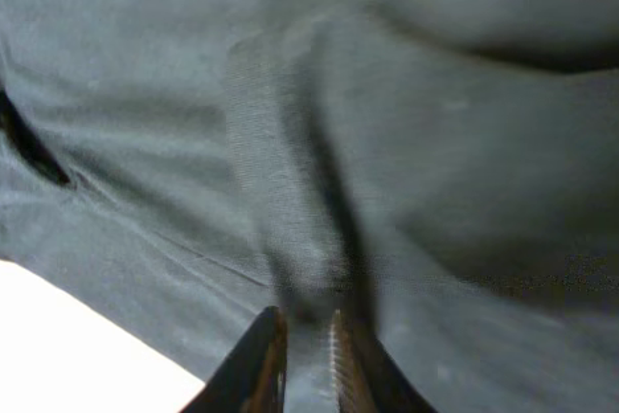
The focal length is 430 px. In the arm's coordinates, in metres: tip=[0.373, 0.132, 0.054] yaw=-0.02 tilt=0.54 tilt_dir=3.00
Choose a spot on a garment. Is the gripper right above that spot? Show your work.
Garment: pixel (253, 129)
Spot straight below the gripper: (389, 235)
Gap right in the image ≈ -0.052 m
Gap up in the image ≈ 0.027 m
Image right, in the arm's axes = (cos(yaw), sin(yaw)) = (cos(-0.02), sin(-0.02)) = (1.000, -0.020)
Image up, in the arm's axes = (-sin(yaw), cos(yaw)) = (0.020, 1.000)
Move = gap right · image right + gap up · image up = -0.052 · (1.000, -0.020) + 0.027 · (0.020, 1.000) = (-0.051, 0.028) m
New position = tip + move = (0.373, 0.132) + (-0.051, 0.028) = (0.322, 0.160) m
Distance to move = √((-0.051)² + 0.028²) = 0.058 m
Lined up (within 0.02 m)? 0.058 ≥ 0.02, so no
